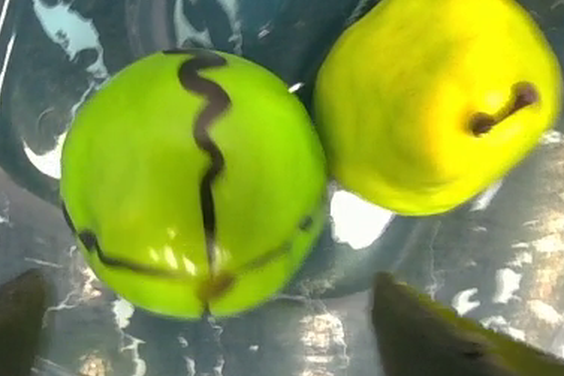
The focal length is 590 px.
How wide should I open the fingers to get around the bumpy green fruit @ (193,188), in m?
0.075 metres wide.
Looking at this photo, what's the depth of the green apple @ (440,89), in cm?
It's about 14.4 centimetres away.
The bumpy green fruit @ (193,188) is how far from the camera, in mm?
I'd say 148 millimetres.
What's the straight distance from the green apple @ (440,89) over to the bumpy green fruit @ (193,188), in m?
Roughly 0.066 metres in a straight line.
